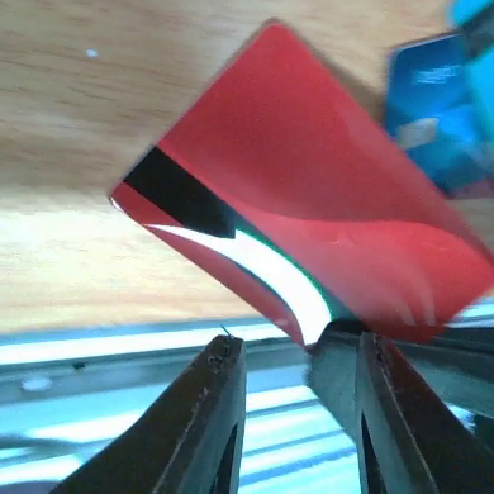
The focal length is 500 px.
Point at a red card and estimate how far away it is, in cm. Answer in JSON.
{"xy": [278, 186], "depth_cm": 11.7}
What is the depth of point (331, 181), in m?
0.12
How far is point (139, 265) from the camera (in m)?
0.12
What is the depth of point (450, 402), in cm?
11.9
